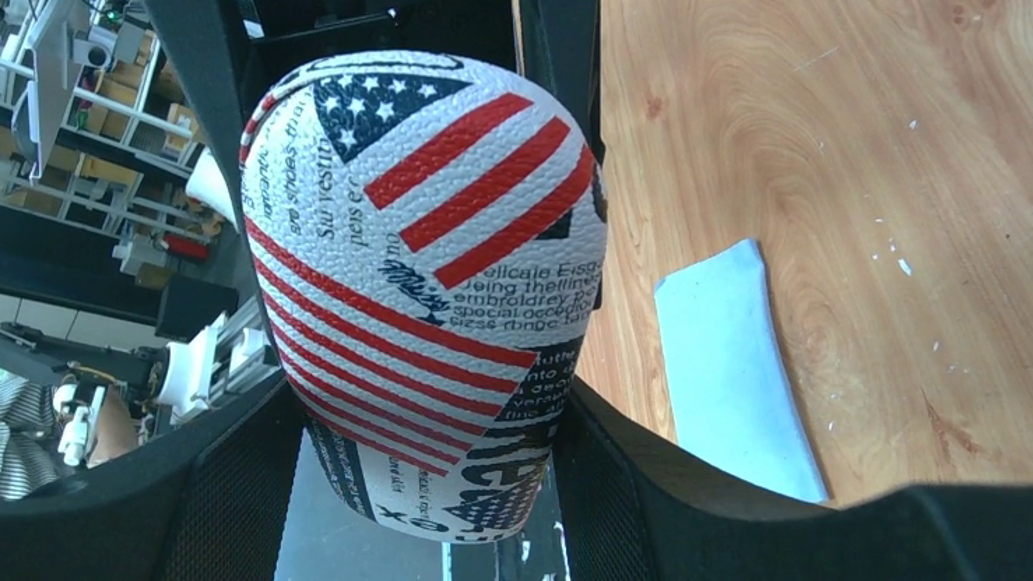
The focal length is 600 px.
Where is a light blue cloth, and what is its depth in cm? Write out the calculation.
Pixel: (737, 422)
Opposite edges: (671, 401), (783, 370)
Size in the image = √((783 - 671)² + (401 - 370)²) = 116 px
Real size ≈ 6.3 cm
Distance = focal length × real size / size in the image = 600 × 6.3 / 116 = 32.6 cm
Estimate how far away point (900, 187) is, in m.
0.280
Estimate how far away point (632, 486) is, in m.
0.081
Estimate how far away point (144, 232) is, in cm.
509.5
